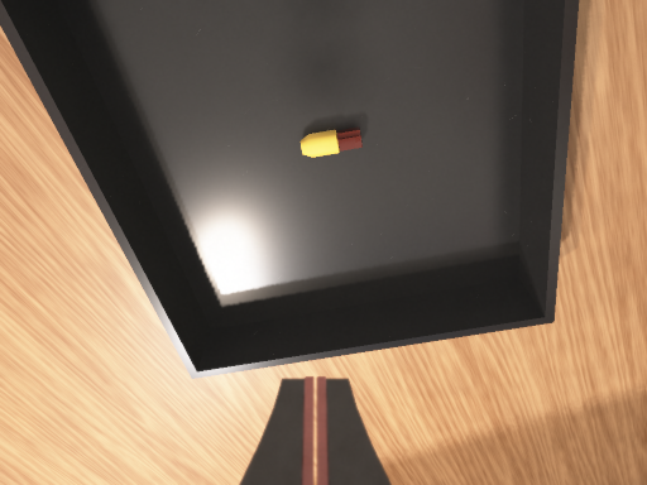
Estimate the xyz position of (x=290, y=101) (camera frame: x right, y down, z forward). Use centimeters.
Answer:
(-2.1, -8.9, 26.9)

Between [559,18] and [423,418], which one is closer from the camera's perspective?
[559,18]

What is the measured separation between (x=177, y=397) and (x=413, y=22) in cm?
37.9

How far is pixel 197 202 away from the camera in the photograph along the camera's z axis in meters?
0.30

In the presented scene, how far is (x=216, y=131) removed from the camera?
0.915 feet

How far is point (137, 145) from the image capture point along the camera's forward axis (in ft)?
0.93

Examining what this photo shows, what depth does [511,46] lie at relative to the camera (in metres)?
0.25

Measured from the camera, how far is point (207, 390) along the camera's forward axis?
41.1cm

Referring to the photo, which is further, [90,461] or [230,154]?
[90,461]

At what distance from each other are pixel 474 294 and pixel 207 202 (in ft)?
0.70

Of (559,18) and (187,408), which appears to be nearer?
(559,18)

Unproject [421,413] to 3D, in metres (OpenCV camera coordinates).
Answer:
(0.098, 0.172, 0.428)

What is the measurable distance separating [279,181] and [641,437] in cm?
46.4

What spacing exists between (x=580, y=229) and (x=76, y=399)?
0.47 meters

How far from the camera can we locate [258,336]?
34.6cm

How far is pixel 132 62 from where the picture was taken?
25.7cm

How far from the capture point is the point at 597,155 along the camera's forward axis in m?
0.29
